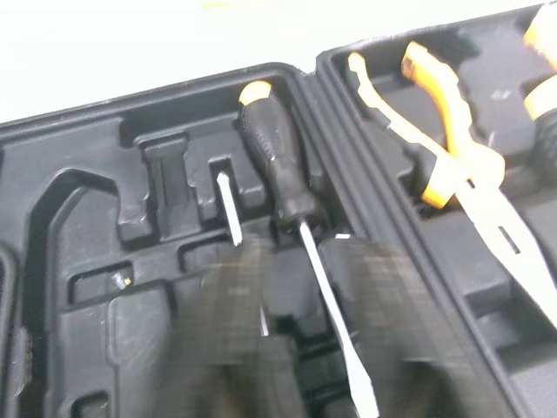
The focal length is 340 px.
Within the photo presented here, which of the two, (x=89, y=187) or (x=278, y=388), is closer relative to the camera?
(x=278, y=388)

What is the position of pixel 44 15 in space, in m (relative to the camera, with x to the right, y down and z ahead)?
(-0.189, -0.155, 0.271)

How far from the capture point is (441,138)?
0.530 feet

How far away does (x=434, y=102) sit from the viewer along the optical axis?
173 millimetres

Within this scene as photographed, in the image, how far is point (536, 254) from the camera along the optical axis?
128 mm

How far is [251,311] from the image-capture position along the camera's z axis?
0.222ft

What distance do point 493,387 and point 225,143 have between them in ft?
0.473

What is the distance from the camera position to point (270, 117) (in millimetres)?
167

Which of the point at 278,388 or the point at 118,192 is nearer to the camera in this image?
the point at 278,388

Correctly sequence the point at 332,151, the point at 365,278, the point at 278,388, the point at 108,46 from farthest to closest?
1. the point at 108,46
2. the point at 332,151
3. the point at 278,388
4. the point at 365,278

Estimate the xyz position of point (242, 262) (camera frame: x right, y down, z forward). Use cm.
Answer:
(-0.9, 1.3, 7.9)

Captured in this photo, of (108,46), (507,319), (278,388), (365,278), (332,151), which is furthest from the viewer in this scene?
(108,46)

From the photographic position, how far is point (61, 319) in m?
0.139

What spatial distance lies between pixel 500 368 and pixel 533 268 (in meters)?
0.042

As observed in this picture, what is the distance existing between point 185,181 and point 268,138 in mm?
46

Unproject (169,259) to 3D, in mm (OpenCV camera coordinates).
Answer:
(-49, 22, 150)

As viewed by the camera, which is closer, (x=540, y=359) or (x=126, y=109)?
(x=540, y=359)

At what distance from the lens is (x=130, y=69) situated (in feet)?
0.759

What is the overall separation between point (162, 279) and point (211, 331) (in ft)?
0.269

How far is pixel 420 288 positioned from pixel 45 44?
306 mm

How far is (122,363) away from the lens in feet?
0.394

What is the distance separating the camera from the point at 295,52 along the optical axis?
23.0 centimetres

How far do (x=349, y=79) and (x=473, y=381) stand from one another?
0.156 m
